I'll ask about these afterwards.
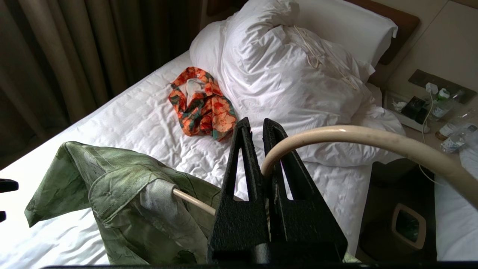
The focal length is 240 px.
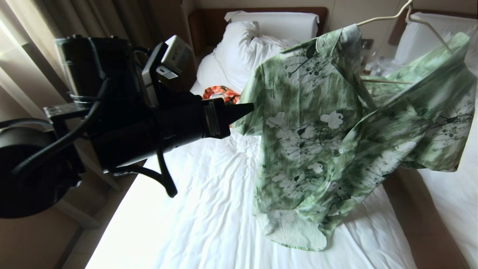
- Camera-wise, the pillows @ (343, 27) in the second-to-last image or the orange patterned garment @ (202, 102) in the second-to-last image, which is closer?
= orange patterned garment
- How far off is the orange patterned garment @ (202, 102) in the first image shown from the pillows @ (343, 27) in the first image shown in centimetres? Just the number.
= 83.0
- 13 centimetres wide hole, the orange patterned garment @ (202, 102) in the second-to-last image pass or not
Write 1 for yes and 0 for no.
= 0
